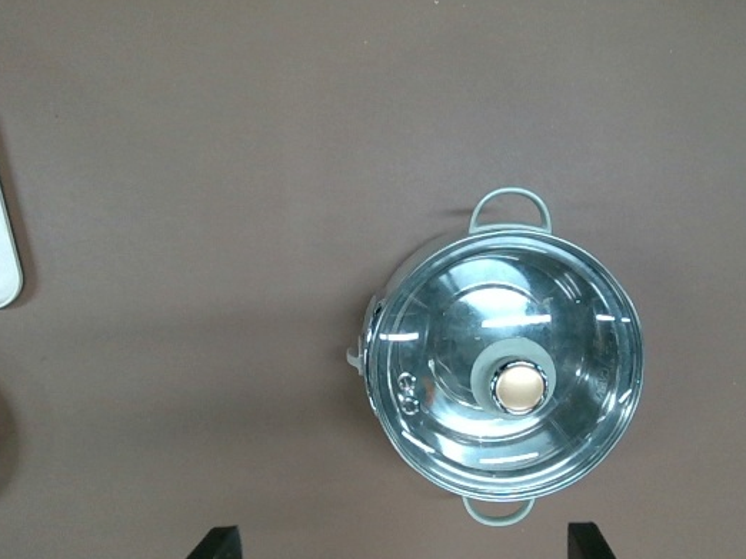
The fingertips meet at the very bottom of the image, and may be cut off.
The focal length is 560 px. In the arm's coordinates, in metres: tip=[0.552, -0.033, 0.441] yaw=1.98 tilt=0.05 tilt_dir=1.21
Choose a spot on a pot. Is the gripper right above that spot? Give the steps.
Pot: at (498, 358)
Spot straight below the gripper: (413, 333)
Error right in the picture ≈ 0.069 m
Error up in the picture ≈ -0.004 m
Picture right, in the arm's axes = (cos(yaw), sin(yaw)) = (cos(1.98), sin(1.98)) = (-0.398, 0.917)
Picture up, in the arm's axes = (-sin(yaw), cos(yaw)) = (-0.917, -0.398)
Move = error right × picture right + error up × picture up = 0.069 × (-0.398, 0.917) + (-0.004) × (-0.917, -0.398) = (-0.024, 0.065) m
Target = tip + move = (0.552, -0.033) + (-0.024, 0.065) = (0.528, 0.032) m
Distance to move = √((-0.024)² + 0.065²) = 0.069 m
Lined up (within 0.02 m)? 0.069 ≥ 0.02, so no
